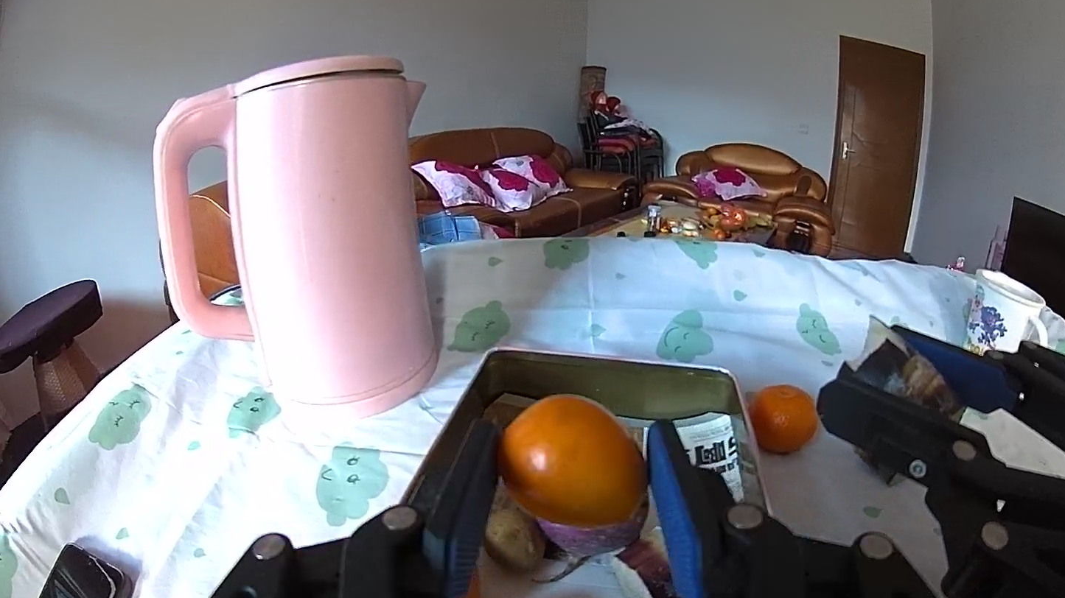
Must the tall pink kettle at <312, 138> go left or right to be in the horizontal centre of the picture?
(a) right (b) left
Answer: a
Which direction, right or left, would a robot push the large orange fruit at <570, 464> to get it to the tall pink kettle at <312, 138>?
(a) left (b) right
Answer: a
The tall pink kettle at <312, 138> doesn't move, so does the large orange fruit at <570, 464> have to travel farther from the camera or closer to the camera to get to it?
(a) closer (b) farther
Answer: b
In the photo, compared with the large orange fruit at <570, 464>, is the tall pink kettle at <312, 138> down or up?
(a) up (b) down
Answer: a
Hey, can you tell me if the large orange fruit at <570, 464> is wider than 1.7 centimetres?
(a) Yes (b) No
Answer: a
